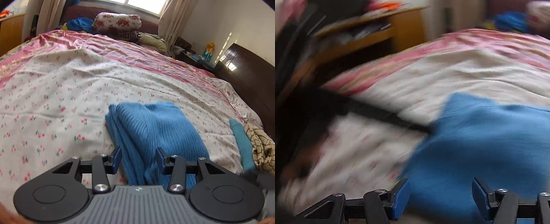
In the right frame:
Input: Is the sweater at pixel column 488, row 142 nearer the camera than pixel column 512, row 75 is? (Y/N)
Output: Y.
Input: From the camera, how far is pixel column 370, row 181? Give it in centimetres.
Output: 26.2 cm.
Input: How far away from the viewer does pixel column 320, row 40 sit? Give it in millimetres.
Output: 1103 mm.
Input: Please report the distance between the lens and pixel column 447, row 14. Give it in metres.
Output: 2.344 m.
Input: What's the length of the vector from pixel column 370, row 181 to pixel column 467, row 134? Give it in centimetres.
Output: 15.0 cm.
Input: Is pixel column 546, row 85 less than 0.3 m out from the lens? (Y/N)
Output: N.
